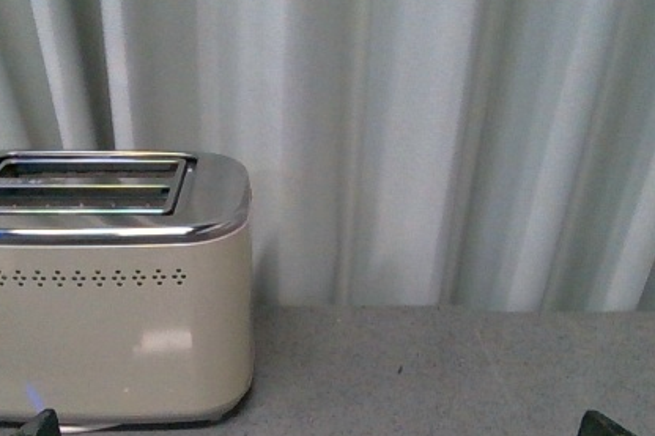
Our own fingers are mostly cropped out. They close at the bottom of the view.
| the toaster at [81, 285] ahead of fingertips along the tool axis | 29.0 cm. |
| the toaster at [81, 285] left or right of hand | Left. |
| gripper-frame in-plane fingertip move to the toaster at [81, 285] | Left: 12.6 cm; down: 14.2 cm. |
